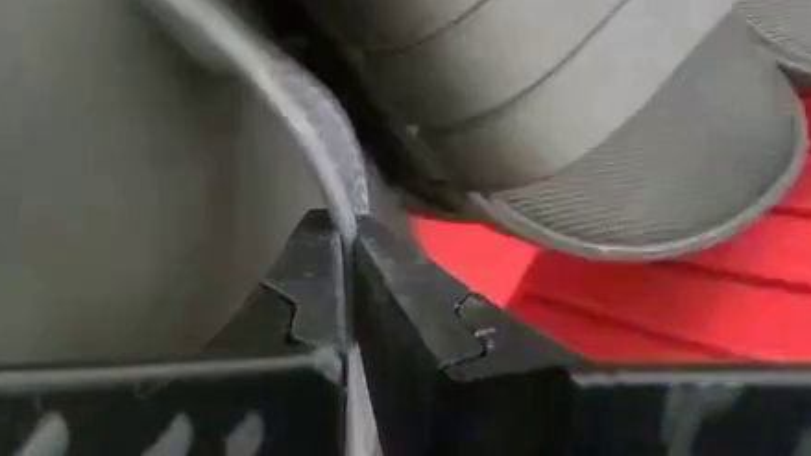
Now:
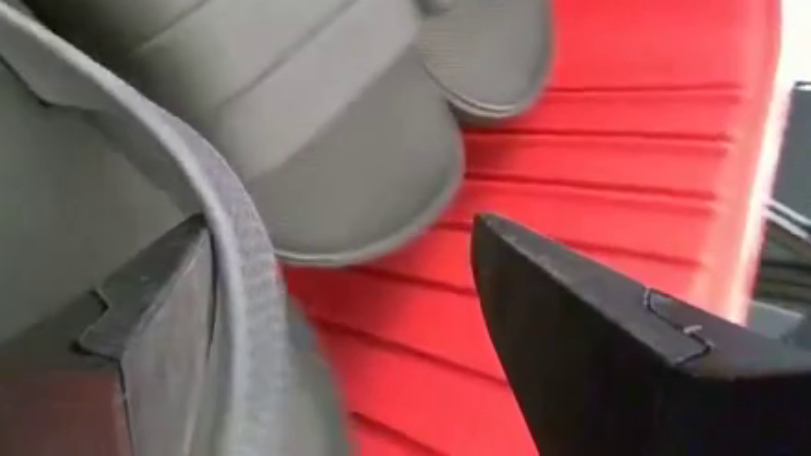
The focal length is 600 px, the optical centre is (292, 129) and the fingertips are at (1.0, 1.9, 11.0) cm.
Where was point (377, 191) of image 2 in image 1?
[701, 173]
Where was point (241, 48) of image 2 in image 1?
[543, 30]
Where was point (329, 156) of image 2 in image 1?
[640, 136]
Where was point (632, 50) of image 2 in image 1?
out of view
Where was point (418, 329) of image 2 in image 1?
[741, 331]
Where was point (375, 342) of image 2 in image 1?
[688, 345]
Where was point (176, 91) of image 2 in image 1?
[460, 89]
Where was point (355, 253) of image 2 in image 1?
[679, 245]
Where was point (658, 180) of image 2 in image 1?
out of view
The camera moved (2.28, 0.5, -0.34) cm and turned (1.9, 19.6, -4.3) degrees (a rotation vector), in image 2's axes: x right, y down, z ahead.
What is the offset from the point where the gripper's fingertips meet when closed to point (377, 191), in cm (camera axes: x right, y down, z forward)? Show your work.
In image 1: (701, 173)
Lens distortion: small
Corrected for the turn = (701, 173) rotated by (-1.9, -19.6, 4.3) degrees = (446, 205)
Parallax in x = 446 - 377 = 69 px
Pixels from centre = 446 - 292 = 154 px
Depth = (focal length · move right - pixels from centre · move ahead) / parallax = (600 · 2.28 - 154 · (-0.34)) / 69 = (1368 - (-52.36)) / 69 = 1420.36 / 69 = 20.6 cm
Right of the camera = (x - centre x) · depth / focal length = (377 - 292) · 20.6 / 600 = 2.9 cm
Down from the camera = (y - centre y) · depth / focal length = (191 - 129) · 20.6 / 600 = 2.1 cm
Offset = (right, down, depth) - fingertips = (2.9, 2.1, 20.6) - (1.0, 1.9, 11.0) = (1.9, 0.2, 9.6) cm
Is that point where the fingertips would close? no
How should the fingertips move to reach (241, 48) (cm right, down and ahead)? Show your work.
In image 1: (543, 30)
Lens distortion: small
Corrected for the turn = (543, 30) rotated by (-1.9, -19.6, 4.3) degrees = (329, 68)
Parallax in x = 329 - 241 = 88 px
Pixels from centre = 329 - 292 = 37 px
Depth = (focal length · move right - pixels from centre · move ahead) / parallax = (600 · 2.28 - 37 · (-0.34)) / 88 = (1368 - (-12.58)) / 88 = 1380.58 / 88 = 15.7 cm
Right of the camera = (x - centre x) · depth / focal length = (241 - 292) · 15.7 / 600 = -1.3 cm
Down from the camera = (y - centre y) · depth / focal length = (48 - 129) · 15.7 / 600 = -2.1 cm
Offset = (right, down, depth) - fingertips = (-1.3, -2.1, 15.7) - (1.0, 1.9, 11.0) = (-2.3, -4.0, 4.7) cm
Is that point where the fingertips would close? no
